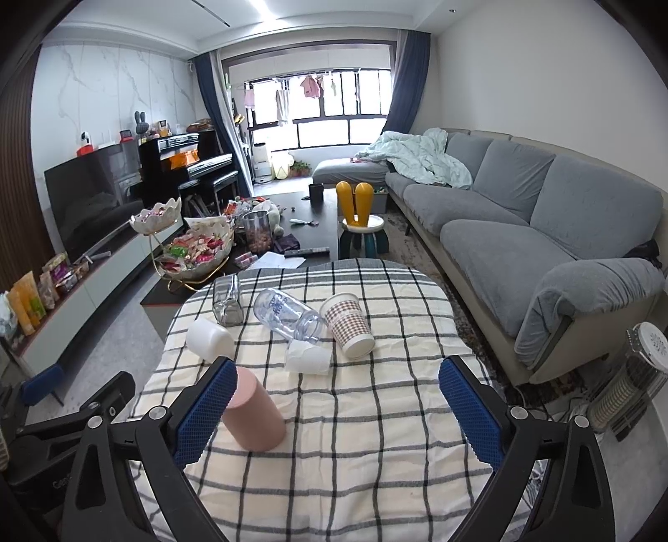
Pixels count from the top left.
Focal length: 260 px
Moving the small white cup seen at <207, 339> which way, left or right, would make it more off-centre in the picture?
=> left
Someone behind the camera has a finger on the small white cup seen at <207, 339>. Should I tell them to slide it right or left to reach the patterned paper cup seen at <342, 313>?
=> right
